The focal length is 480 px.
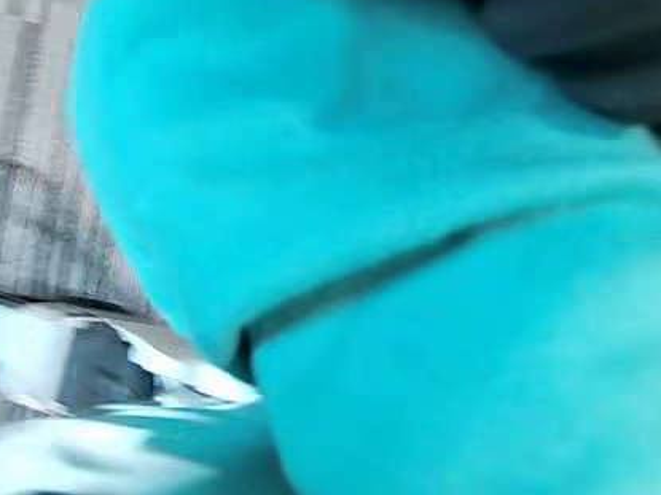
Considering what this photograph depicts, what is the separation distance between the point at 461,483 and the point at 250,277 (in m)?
0.04

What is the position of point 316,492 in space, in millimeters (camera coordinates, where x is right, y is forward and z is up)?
(-2, 71, -35)

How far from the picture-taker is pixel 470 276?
64 mm

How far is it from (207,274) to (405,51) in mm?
44

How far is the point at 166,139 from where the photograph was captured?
3.07 inches

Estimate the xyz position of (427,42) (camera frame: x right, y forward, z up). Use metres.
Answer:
(0.014, 0.066, 0.029)

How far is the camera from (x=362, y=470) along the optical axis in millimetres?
67

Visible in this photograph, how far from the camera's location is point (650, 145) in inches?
2.39

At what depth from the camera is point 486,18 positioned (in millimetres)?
63

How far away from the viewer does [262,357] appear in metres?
0.08

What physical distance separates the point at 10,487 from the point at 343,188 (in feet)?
0.52

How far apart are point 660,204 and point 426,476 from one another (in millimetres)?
47

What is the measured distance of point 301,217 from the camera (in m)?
0.07

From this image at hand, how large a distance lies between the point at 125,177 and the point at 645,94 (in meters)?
0.08

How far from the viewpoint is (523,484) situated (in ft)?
0.20

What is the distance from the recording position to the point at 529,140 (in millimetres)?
62

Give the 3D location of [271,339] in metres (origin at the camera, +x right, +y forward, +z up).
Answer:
(-0.009, 0.075, -0.014)

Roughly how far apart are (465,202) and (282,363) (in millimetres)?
36
